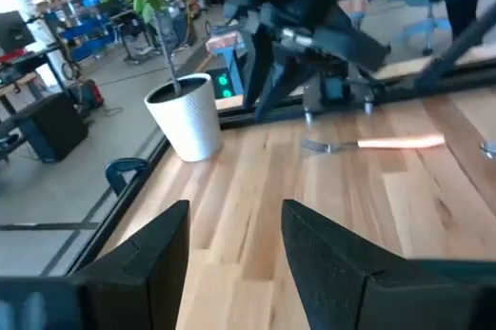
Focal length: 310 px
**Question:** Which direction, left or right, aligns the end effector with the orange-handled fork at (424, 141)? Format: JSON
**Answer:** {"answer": "right"}

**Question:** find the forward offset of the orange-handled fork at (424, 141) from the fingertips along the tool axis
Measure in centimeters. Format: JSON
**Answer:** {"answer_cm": 32.6}

